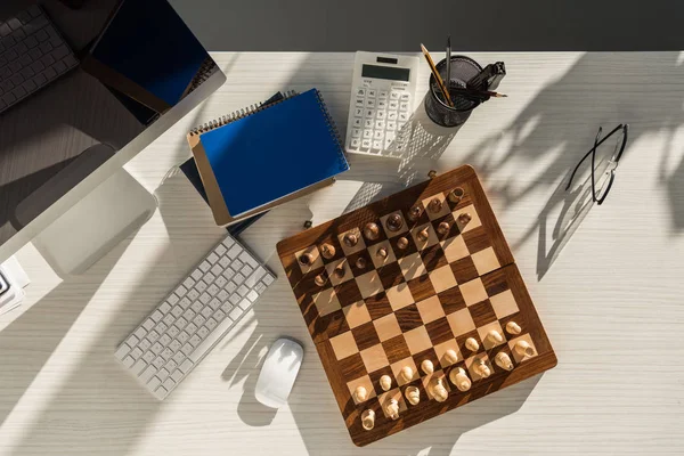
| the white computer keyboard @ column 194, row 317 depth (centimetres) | 113.4 |
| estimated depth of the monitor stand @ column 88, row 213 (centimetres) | 109.4 |
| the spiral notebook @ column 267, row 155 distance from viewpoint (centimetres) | 108.8 |
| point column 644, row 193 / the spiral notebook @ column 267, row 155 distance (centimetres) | 56.7 |
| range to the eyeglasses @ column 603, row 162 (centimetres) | 114.0 |
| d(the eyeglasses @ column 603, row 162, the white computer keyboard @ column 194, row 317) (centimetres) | 65.8 |
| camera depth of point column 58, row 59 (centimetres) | 89.1 |
